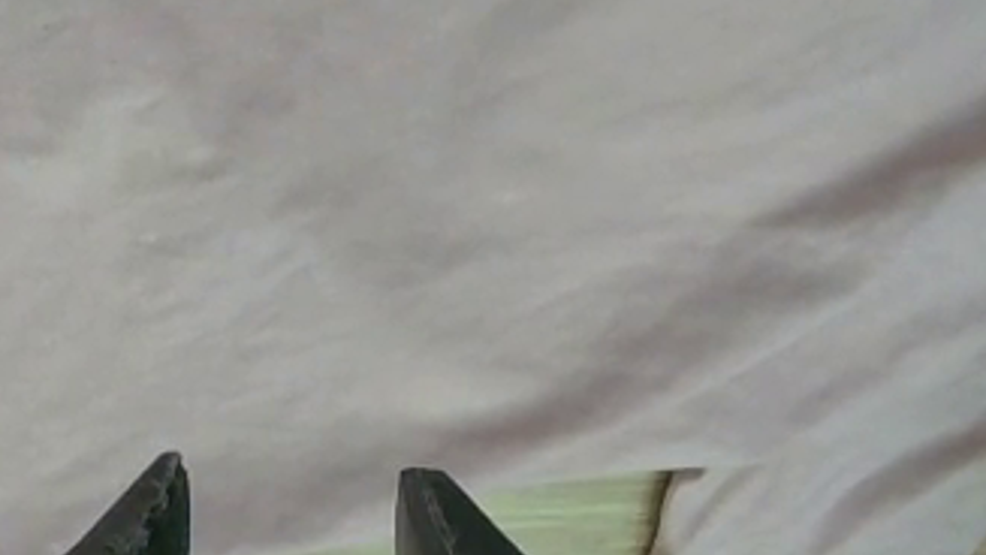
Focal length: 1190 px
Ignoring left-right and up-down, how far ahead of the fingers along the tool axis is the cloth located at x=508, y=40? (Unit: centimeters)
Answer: 13.5
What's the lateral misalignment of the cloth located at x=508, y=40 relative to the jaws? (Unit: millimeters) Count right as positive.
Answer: 45
